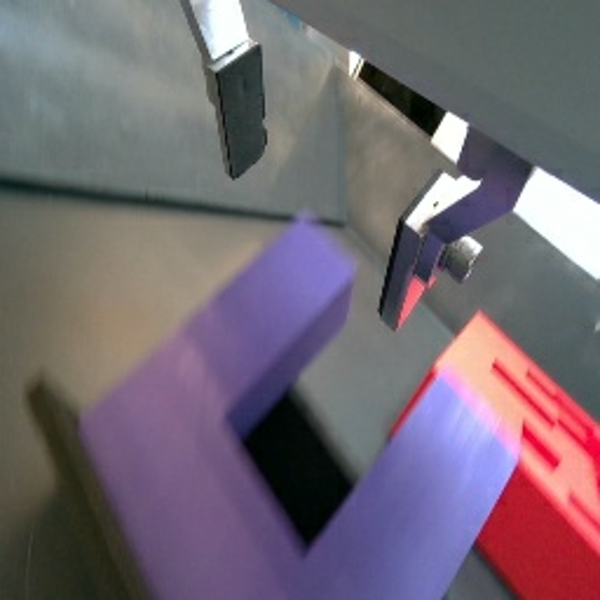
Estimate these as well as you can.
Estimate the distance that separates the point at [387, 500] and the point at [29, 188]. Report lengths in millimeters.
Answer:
248
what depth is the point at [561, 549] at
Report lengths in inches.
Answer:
8.1
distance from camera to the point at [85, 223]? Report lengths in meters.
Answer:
0.234
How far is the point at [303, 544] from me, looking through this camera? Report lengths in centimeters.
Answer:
14.9
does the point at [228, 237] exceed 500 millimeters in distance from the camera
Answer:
No
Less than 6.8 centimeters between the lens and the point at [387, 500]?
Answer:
No
